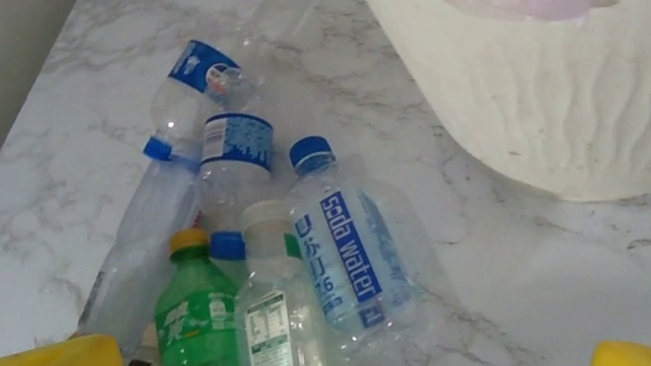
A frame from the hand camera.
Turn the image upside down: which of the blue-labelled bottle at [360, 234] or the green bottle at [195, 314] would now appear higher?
the green bottle

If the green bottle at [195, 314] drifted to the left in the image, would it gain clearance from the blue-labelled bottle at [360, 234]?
yes

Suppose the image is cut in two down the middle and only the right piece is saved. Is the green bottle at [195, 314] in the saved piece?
no

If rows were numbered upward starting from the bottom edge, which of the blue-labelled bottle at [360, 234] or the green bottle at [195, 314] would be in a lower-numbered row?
the green bottle

